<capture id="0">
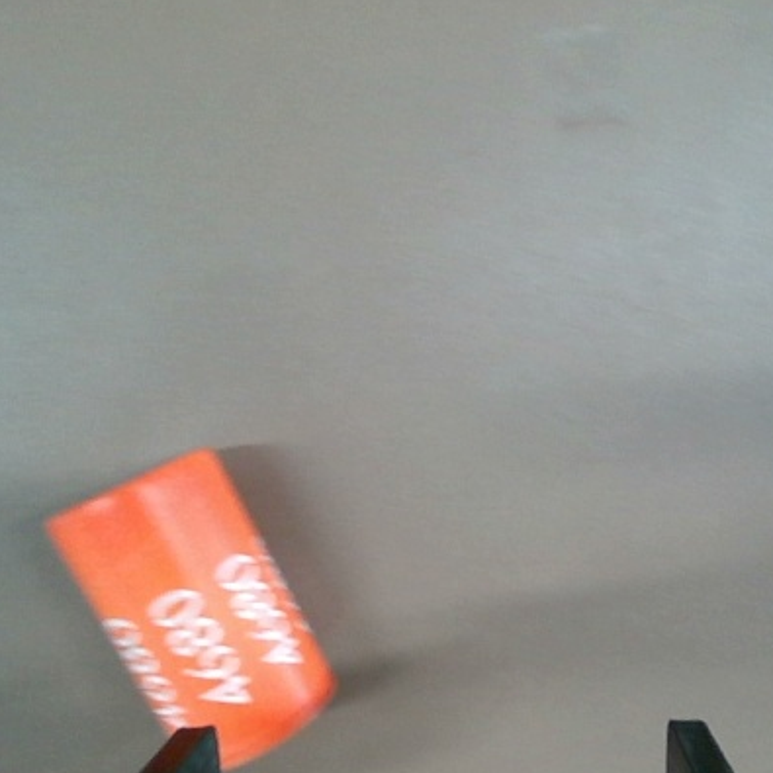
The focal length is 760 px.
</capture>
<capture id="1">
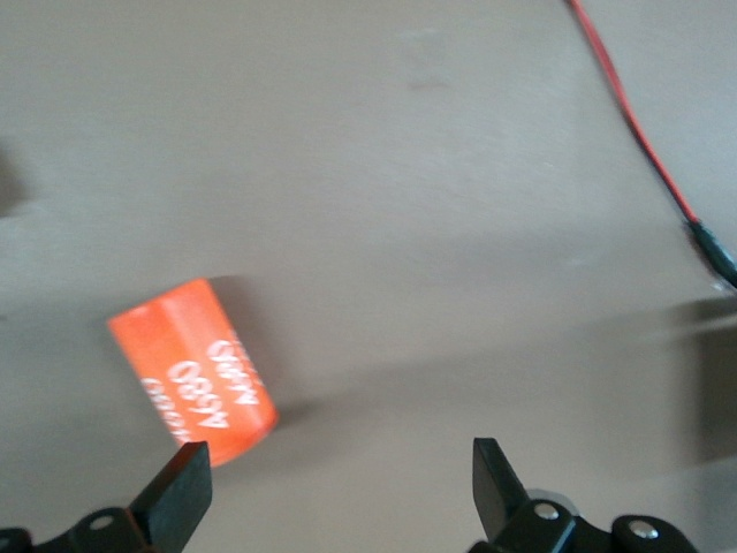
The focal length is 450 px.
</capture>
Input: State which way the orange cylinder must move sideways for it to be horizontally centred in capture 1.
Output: right
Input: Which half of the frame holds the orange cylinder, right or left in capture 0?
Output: left
